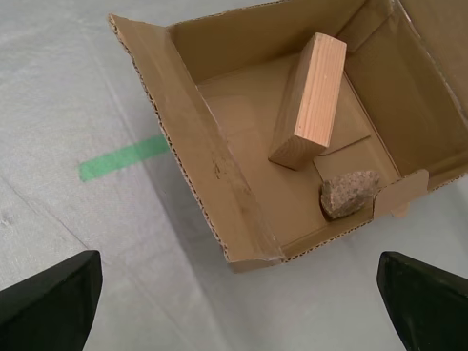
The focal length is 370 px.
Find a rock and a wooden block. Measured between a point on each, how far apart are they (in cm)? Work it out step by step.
Rock: at (345, 193), depth ≈ 38.4 cm
Wooden block: at (305, 120), depth ≈ 34.7 cm
Difference in the image plane ≈ 8.4 cm
Depth difference = 38.4 - 34.7 = 3.7 cm
Straight-line distance = √(difference in the image plane² + depth difference²) = √(8.4² + 3.7²) = 9.2 cm
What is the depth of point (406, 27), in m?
0.361
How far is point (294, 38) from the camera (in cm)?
40.4
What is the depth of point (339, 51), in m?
0.378
